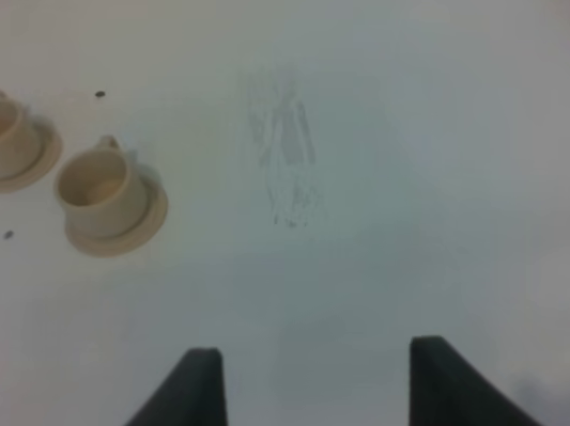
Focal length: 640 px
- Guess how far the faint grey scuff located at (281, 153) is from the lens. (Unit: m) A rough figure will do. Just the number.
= 0.51
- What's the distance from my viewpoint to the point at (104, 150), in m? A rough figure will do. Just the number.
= 0.47
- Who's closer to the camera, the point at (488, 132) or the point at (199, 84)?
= point at (488, 132)
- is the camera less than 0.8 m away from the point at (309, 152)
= Yes.
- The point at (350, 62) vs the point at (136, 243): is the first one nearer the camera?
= No.
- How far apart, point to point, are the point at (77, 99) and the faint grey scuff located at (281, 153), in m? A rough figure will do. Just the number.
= 0.21
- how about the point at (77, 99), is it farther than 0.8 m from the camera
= No.
